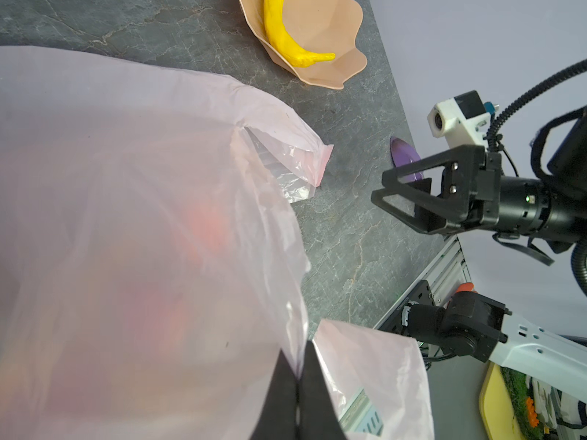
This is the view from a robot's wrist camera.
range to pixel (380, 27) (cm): 59.6
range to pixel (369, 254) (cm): 44.7
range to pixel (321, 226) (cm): 39.0
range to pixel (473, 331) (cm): 34.7
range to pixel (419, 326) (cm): 42.2
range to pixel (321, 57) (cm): 35.6
